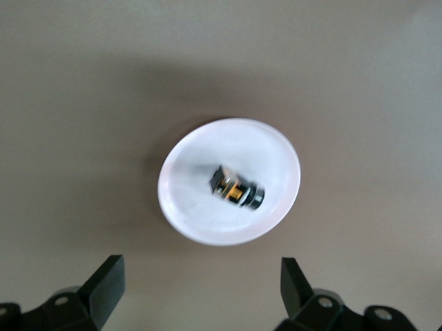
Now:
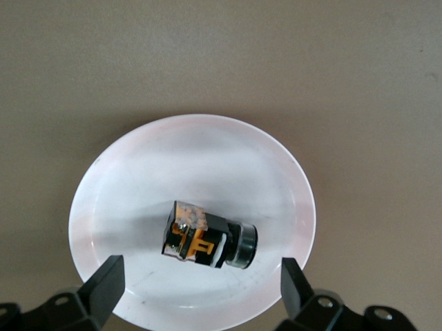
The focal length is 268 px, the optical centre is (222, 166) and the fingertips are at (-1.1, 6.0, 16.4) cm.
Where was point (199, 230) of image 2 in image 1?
[235, 184]
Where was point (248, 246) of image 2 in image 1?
[258, 199]
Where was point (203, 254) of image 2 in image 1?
[233, 198]
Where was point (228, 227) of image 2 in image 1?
[249, 186]
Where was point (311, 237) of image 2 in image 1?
[292, 202]
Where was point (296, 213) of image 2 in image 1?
[287, 186]
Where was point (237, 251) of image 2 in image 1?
[252, 201]
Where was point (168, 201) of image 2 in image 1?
[216, 163]
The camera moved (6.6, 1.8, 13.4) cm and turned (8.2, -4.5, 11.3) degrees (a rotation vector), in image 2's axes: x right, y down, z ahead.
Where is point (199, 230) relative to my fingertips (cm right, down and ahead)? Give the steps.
Same point in image 1: (235, 184)
Lens distortion: small
Without the rotation = (235, 184) rotated by (-8.2, 4.5, -11.3) degrees = (264, 218)
Parallax in x = 264 - 199 = 65 px
Pixels from centre = 264 - 222 = 42 px
Depth = (focal length * move right - pixels from centre * move ahead) / parallax = (268 * 6.6 - 42 * 13.4) / 65 = (1768.8 - 562.8) / 65 = 1206 / 65 = 18.6 cm
Right of the camera = (x - centre x) * depth / focal length = (199 - 222) * 18.6 / 268 = -1.6 cm
Down from the camera = (y - centre y) * depth / focal length = (230 - 166) * 18.6 / 268 = 4.4 cm
From the fingertips = (right, down, depth) - fingertips = (-1.6, 4.4, 18.6) - (-1.1, 6.0, 16.4) = (-0.5, -1.6, 2.2) cm
Would closing now pinch that exact spot? no
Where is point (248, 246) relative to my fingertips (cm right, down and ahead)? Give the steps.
Same point in image 1: (258, 199)
Lens distortion: small
Without the rotation = (258, 199) rotated by (-8.2, 4.5, -11.3) degrees = (291, 229)
Parallax in x = 291 - 248 = 43 px
Pixels from centre = 291 - 222 = 69 px
Depth = (focal length * move right - pixels from centre * move ahead) / parallax = (268 * 6.6 - 69 * 13.4) / 43 = (1768.8 - 924.6) / 43 = 844.2 / 43 = 19.6 cm
Right of the camera = (x - centre x) * depth / focal length = (248 - 222) * 19.6 / 268 = 1.9 cm
Down from the camera = (y - centre y) * depth / focal length = (246 - 166) * 19.6 / 268 = 5.9 cm
From the fingertips = (right, down, depth) - fingertips = (1.9, 5.9, 19.6) - (-1.1, 6.0, 16.4) = (3.0, -0.1, 3.2) cm
Would closing now pinch that exact spot? no
